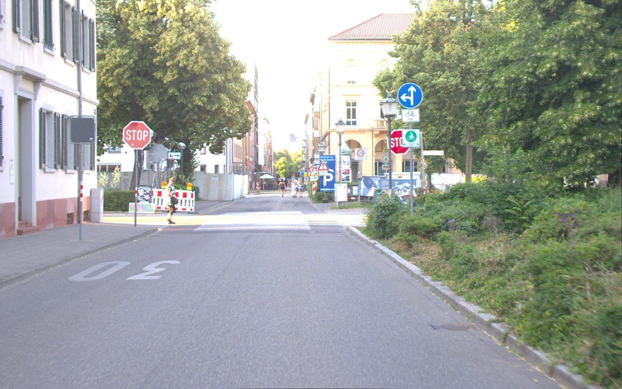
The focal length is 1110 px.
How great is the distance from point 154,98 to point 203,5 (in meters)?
8.22

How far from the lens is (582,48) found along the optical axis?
82.0 ft

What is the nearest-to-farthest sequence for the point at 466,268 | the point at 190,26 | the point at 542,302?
the point at 542,302 → the point at 466,268 → the point at 190,26

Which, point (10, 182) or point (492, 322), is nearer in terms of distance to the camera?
point (492, 322)

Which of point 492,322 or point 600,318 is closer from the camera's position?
point 600,318

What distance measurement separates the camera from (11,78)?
26266 mm

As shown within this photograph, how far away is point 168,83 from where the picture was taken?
54162 millimetres

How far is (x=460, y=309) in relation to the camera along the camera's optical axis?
13.7 meters

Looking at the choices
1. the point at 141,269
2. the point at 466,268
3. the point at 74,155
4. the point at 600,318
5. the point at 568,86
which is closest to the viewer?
the point at 600,318

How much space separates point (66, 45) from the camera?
1274 inches

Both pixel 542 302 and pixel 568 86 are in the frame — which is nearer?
pixel 542 302

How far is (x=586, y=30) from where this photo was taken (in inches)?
993

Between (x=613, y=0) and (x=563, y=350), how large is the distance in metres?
18.8

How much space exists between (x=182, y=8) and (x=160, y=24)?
1.36m

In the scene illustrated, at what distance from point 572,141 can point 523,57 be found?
262cm

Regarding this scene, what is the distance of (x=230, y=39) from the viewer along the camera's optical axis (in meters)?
53.2

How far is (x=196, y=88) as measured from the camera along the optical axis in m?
53.3

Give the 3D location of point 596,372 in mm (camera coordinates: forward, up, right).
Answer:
(8200, -1337, 2124)

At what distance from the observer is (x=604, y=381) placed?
7.89 meters

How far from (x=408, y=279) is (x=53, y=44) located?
16.6m

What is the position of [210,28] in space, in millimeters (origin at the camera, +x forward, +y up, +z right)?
(52436, 7587, -4652)

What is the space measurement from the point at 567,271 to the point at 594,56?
1578cm

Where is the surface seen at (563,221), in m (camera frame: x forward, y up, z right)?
(19.44, -0.54, 4.45)
